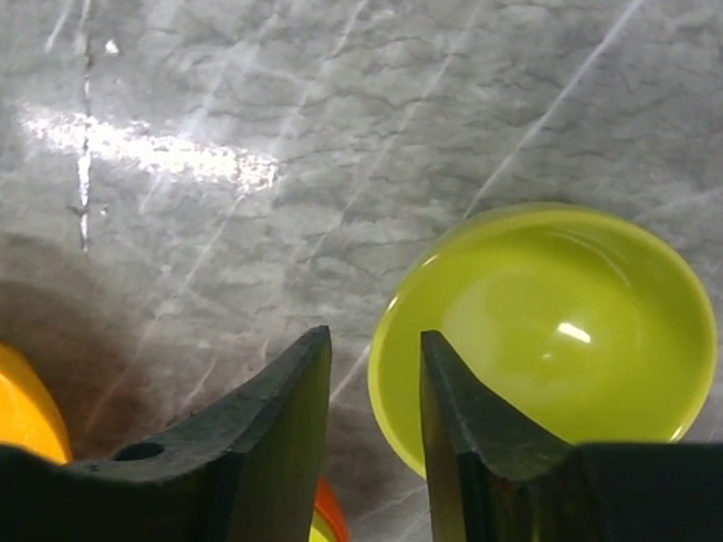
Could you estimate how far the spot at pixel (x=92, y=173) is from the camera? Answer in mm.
232 millimetres
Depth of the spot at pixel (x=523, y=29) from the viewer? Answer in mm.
203 millimetres
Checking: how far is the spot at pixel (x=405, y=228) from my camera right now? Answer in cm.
23.4 centimetres
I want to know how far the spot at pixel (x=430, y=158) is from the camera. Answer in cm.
22.3 centimetres
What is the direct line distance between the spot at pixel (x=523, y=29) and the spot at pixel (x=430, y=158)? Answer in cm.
5.5 centimetres
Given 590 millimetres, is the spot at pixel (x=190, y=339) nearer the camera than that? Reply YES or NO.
YES
